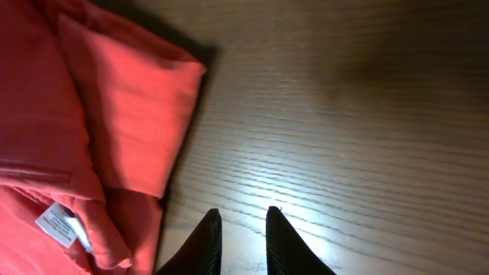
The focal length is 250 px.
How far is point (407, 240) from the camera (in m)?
0.151
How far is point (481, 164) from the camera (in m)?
0.131
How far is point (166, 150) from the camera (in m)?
0.190
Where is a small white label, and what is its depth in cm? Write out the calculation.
Pixel: (51, 221)
Edges: (45, 211), (74, 240)
Apparent span = sqrt((74 - 45)**2 + (240 - 211)**2) = 41 px
Actual span ~ 3.2 cm
Depth = focal length * actual span / apparent span = 250 * 3.2 / 41 = 19.5 cm
